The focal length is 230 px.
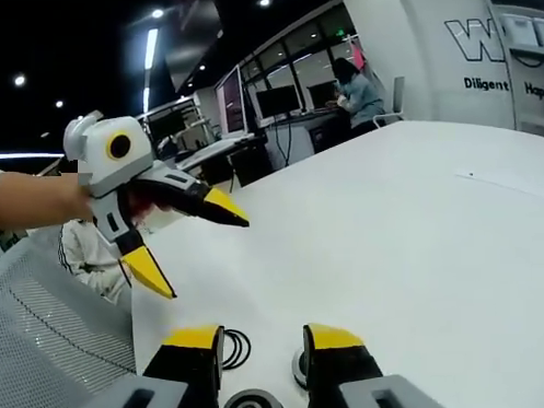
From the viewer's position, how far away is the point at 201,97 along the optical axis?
14.583ft

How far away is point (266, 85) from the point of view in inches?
165.46

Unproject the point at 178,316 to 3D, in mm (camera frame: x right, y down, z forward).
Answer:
(-107, 131, 232)

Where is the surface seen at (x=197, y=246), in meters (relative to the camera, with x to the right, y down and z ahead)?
(-0.128, 0.073, 0.382)

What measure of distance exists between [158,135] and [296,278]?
3356 mm

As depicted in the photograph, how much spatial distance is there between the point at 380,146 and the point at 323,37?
3444mm

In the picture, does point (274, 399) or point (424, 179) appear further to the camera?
point (424, 179)

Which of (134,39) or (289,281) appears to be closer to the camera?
(289,281)

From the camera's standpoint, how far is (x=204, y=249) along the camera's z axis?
0.365 m

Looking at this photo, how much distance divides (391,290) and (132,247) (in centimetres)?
23.1

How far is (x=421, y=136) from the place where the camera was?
62.5 centimetres

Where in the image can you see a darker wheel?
(300, 366)

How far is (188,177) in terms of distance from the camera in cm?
22.9

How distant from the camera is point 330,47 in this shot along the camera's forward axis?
298.6 centimetres

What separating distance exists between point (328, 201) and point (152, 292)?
32.2 cm

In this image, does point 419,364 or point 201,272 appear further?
point 201,272

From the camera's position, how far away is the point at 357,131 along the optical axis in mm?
1951

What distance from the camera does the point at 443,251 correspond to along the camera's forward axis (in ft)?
0.667
